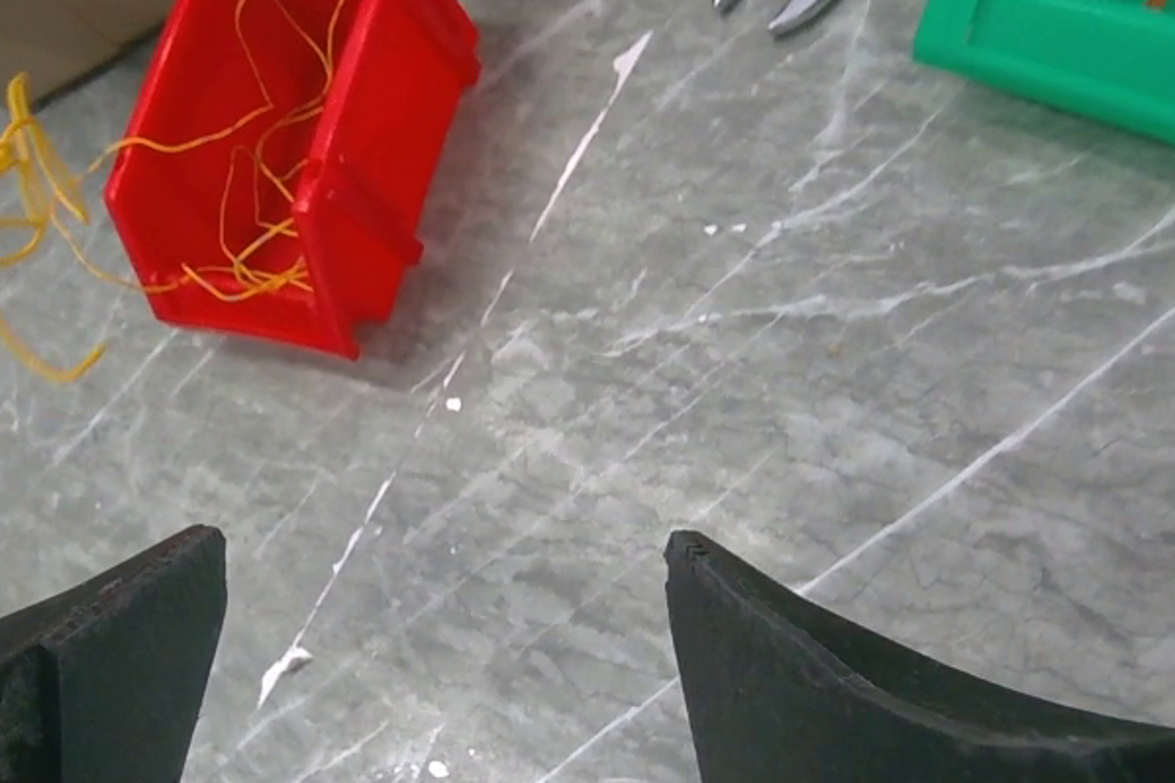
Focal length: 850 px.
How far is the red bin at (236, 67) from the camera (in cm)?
37.1
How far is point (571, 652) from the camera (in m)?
0.31
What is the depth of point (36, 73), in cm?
52.1
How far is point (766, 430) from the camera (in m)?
0.29
